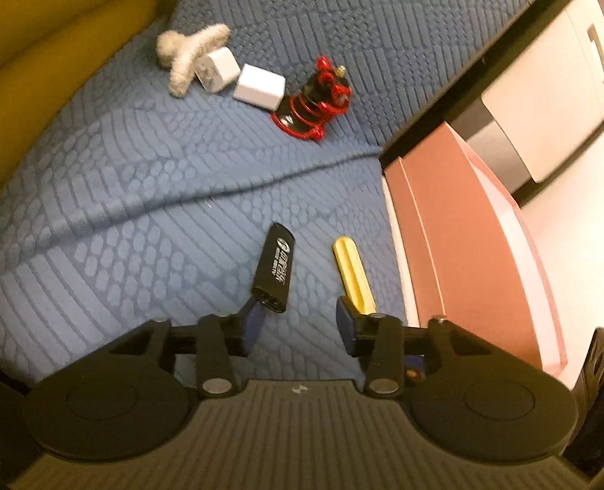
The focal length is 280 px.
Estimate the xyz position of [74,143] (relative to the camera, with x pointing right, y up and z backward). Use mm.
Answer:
(-183, 78, -162)

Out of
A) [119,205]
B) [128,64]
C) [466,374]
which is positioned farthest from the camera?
[128,64]

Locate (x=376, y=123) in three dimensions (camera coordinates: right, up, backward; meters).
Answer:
(0.106, 0.171, -0.380)

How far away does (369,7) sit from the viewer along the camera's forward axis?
24.1 cm

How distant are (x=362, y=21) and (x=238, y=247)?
0.966ft

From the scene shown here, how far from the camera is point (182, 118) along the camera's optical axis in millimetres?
242

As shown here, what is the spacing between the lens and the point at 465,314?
253 millimetres

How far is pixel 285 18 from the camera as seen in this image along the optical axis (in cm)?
25.8

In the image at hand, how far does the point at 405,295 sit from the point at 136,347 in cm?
29.4

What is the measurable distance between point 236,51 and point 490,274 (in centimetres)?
38.7

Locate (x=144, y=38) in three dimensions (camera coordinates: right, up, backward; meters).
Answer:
(-0.187, 0.238, -0.229)

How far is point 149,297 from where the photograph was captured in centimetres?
16.7

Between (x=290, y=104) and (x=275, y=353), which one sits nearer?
(x=275, y=353)

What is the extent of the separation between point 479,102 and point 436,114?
2.95 inches

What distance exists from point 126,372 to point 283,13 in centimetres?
35.9

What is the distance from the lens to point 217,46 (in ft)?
0.88

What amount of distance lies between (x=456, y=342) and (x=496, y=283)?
20.8 centimetres

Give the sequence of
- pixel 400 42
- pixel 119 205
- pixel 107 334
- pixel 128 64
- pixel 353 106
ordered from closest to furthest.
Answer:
pixel 107 334
pixel 119 205
pixel 128 64
pixel 400 42
pixel 353 106

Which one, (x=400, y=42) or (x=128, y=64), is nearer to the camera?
(x=128, y=64)

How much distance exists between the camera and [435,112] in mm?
353

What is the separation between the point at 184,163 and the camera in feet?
0.72

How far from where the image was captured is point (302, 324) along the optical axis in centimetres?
22.0

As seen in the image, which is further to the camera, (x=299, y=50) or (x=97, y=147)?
(x=299, y=50)
